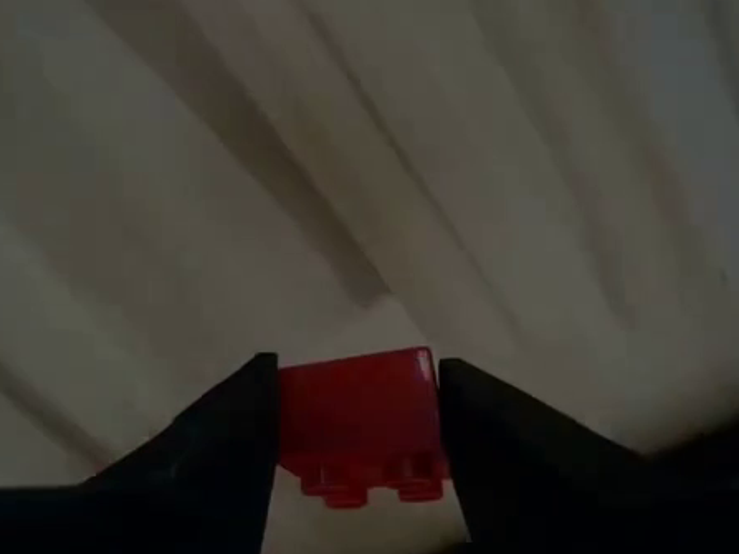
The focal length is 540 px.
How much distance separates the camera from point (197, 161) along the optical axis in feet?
0.524

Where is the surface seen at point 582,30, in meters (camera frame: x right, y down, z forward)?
(0.057, -0.066, 0.152)

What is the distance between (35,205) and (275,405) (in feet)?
0.398

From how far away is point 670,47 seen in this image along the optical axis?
15.5 centimetres

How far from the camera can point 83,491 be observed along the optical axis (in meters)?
0.034

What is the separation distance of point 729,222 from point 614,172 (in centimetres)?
4.1

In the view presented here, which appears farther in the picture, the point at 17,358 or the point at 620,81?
the point at 17,358

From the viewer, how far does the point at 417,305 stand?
18.3cm

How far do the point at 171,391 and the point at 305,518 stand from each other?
0.079m

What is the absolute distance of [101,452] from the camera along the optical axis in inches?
7.97

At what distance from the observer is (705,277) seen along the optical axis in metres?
0.183

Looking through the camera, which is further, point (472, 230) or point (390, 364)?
point (472, 230)

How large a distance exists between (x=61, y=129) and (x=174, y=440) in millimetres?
128

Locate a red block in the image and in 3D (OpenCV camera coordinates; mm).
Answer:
(356, 424), at (-3, 26, 96)

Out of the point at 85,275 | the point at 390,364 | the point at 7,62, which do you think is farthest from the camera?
the point at 85,275

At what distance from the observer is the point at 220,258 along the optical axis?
17.3 centimetres

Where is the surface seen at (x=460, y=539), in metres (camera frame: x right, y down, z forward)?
(0.037, 0.110, 0.227)

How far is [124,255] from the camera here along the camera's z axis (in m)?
0.171
